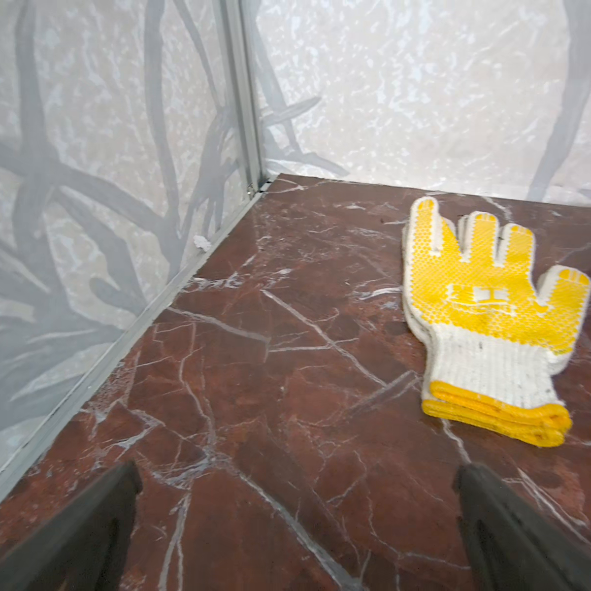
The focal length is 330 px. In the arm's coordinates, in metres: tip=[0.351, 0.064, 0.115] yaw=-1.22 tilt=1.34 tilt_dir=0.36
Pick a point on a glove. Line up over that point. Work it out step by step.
Glove: pixel (489, 317)
Going straight down, the gripper lands at: (307, 579)
Gap right in the picture ≈ 0.143 m
Gap up in the picture ≈ 0.141 m
Picture right, in the arm's axes = (cos(yaw), sin(yaw)) = (cos(-1.22), sin(-1.22)) = (0.344, -0.939)
Picture up, in the arm's axes = (-sin(yaw), cos(yaw)) = (0.939, 0.344)
Move = gap right × picture right + gap up × picture up = 0.143 × (0.344, -0.939) + 0.141 × (0.939, 0.344) = (0.182, -0.086) m
Goal = tip + move = (0.351, 0.064) + (0.182, -0.086) = (0.533, -0.022) m
Length of the move = √(0.182² + (-0.086)²) = 0.201 m
Lined up to begin with (within 0.02 m)? 0.201 ≥ 0.02, so no
